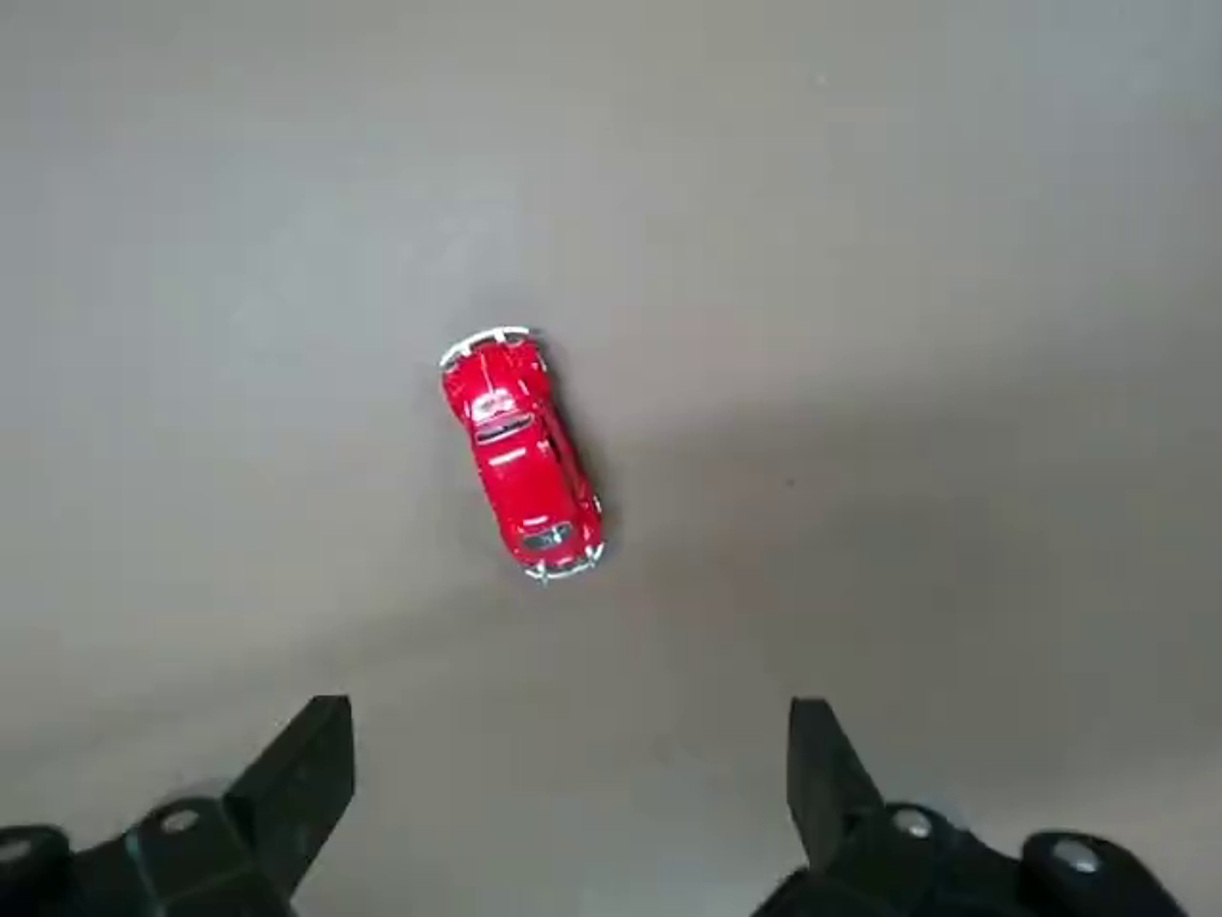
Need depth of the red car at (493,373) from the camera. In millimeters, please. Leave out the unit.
323
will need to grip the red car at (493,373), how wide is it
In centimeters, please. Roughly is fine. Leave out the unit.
4
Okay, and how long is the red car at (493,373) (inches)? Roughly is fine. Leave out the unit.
5
